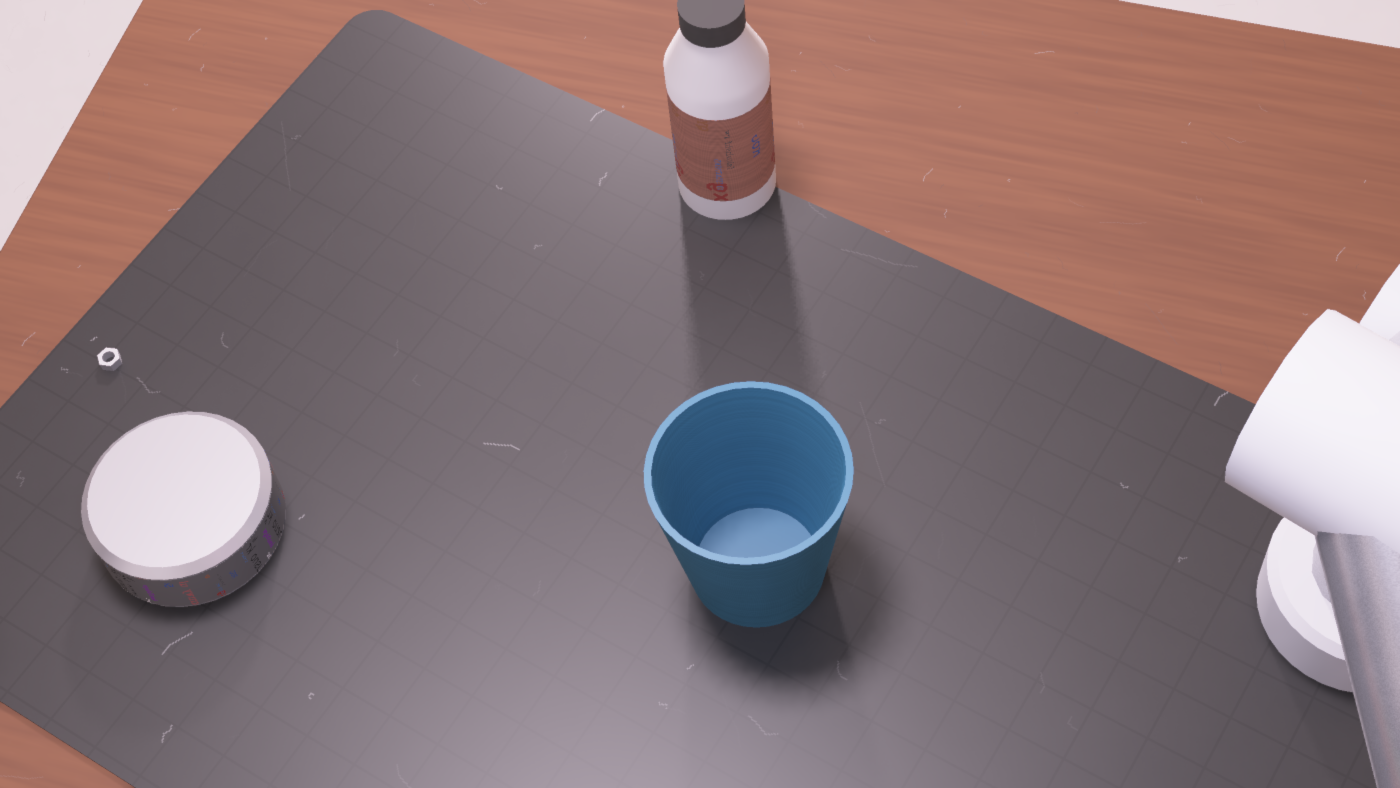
Would the spot at pixel (1378, 553) be more than 100 centimeters from the camera in this shot? (Y/N) N.
Straight-line distance, the cup at pixel (750, 497) to the nut at pixel (107, 355) (cm)? A rough figure will do. Straight line: 32 centimeters.
depth from camera for the cup at pixel (750, 497)
Report lengths in cm. A rough figure will do. The cup at pixel (750, 497) sits about 92 centimeters away.
At what distance from the camera does the bottle at pixel (720, 110) appear (cm)? A rough figure will do. About 94 centimeters.
Looking at this photo, what's the depth of the nut at pixel (107, 355) (cm)? A rough figure will do. 99 centimeters, roughly.
What depth does the camera see the spot at pixel (741, 543) at (cm)? A rough figure will do. Roughly 91 centimeters from the viewpoint.
distance from camera to the can at pixel (184, 509) (cm)? A rough figure will do. About 91 centimeters.
